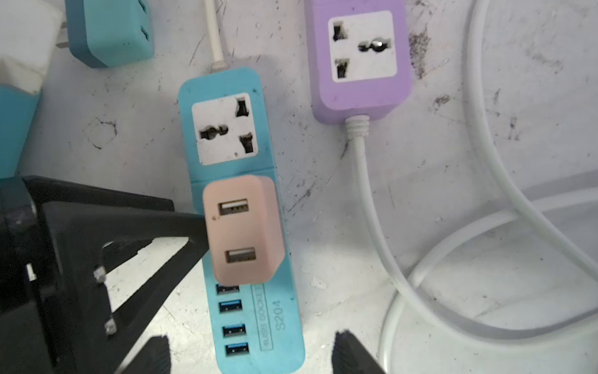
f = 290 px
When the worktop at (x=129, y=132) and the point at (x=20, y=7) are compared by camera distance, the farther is the worktop at (x=129, y=132).
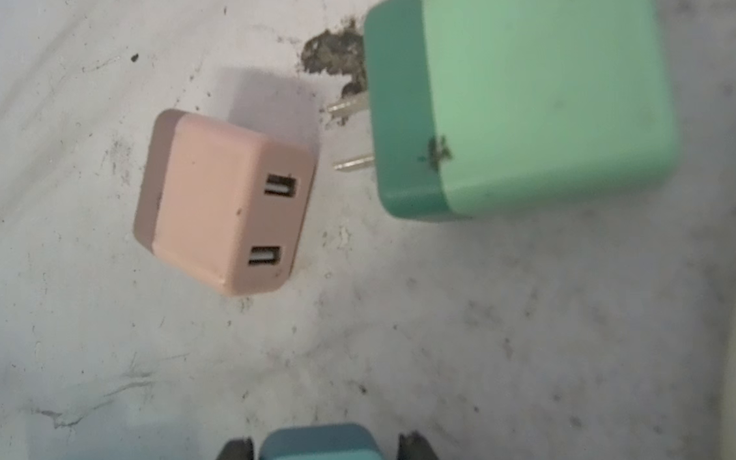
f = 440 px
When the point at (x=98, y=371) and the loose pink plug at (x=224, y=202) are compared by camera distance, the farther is the point at (x=98, y=371).
